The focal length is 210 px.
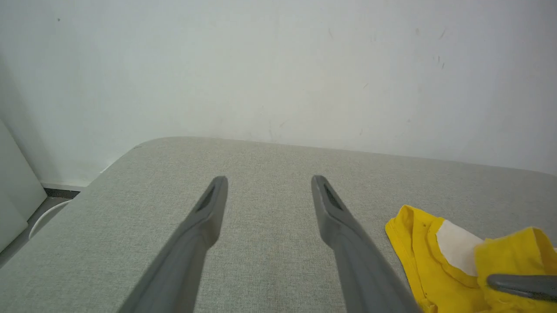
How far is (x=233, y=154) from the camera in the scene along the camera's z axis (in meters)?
0.400

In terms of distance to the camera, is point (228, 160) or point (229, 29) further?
point (229, 29)

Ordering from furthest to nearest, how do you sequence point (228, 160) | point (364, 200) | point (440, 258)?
1. point (228, 160)
2. point (364, 200)
3. point (440, 258)

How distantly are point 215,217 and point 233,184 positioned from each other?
0.801ft

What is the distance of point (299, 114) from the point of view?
0.605m

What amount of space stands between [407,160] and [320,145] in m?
0.266

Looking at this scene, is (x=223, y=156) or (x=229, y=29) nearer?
(x=223, y=156)

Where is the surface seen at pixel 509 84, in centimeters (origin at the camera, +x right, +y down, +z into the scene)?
(63.5, -18.1, 54.5)

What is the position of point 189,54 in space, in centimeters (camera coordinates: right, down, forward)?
(-22.2, -24.3, 53.4)

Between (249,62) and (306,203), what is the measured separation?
40.2cm

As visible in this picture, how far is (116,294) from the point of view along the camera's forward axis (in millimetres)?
181

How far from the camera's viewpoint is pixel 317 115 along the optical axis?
0.605 metres

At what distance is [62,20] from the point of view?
0.486m

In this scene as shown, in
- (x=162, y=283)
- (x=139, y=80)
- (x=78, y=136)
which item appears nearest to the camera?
(x=162, y=283)

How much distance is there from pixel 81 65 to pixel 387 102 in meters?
0.832

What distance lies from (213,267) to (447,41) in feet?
2.249

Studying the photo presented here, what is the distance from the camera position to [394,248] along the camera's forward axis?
238 mm

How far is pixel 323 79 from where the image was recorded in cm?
55.8

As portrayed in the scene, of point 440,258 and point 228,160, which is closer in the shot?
point 440,258

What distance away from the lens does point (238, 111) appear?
0.606m

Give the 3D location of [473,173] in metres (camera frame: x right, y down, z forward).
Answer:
(0.366, 0.043, 0.384)

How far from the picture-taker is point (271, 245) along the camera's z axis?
23.9cm

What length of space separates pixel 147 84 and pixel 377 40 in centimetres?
60.4
